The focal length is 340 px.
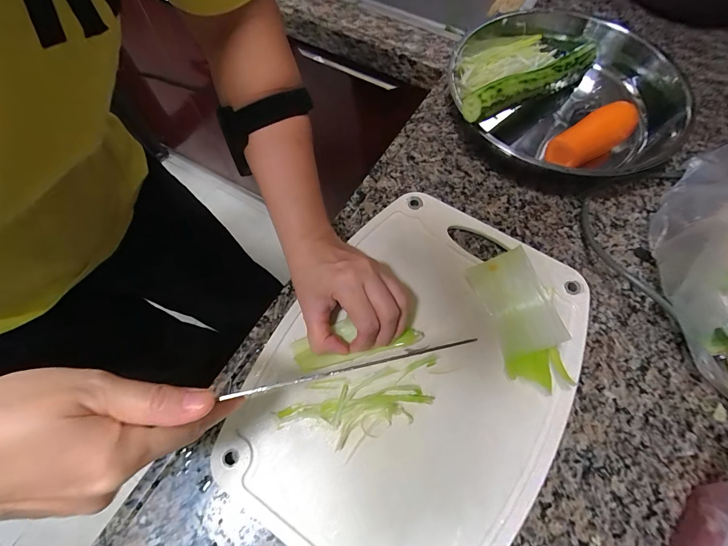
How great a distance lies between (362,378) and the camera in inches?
12.37

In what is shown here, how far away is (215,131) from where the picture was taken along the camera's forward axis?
139.8cm

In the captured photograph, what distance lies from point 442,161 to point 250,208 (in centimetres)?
118.6

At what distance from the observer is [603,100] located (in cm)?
48.6

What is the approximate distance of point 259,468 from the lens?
28.5cm

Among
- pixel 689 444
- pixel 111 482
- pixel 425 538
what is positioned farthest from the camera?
pixel 689 444

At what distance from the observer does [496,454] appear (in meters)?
0.28

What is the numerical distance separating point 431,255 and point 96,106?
31.3 centimetres

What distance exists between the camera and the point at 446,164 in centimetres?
42.4

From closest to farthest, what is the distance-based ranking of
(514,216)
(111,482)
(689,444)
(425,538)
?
(111,482)
(425,538)
(689,444)
(514,216)

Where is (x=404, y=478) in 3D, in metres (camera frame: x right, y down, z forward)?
(0.034, 0.170, 0.285)

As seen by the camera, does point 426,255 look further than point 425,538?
Yes

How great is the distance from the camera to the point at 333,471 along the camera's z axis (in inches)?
11.24

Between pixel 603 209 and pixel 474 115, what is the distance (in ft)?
0.61

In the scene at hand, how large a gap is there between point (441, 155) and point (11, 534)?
1.50m

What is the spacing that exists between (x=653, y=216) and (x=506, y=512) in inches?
13.57

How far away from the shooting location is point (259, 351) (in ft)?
1.09

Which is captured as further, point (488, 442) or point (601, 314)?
point (601, 314)

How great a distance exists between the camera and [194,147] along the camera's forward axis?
1.39 meters

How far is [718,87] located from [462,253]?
1.578 feet

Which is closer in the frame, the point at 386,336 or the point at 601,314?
the point at 386,336

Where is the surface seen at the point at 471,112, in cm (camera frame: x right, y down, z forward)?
(11.5, -17.2, 36.8)

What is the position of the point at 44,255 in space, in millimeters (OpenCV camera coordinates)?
(-305, -17, 329)
